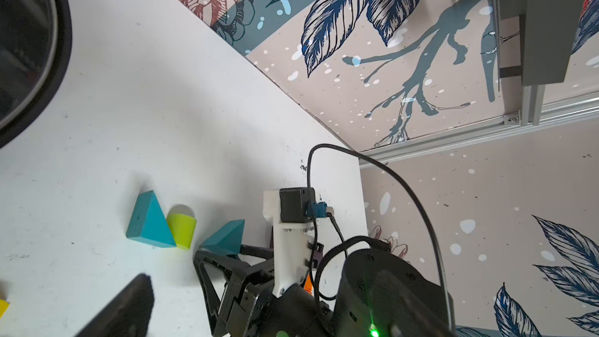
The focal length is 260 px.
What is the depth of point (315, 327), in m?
0.22
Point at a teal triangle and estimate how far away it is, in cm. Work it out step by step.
Position in the image: (149, 229)
Edges: (126, 233), (164, 217)
Apparent span = √((164 − 126)² + (233 − 217)²) = 41 px
Physical span ≈ 3.8 cm
Depth = focal length × physical span / apparent span = 260 × 3.8 / 41 = 24.1 cm
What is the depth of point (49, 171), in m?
0.22
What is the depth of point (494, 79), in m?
0.56
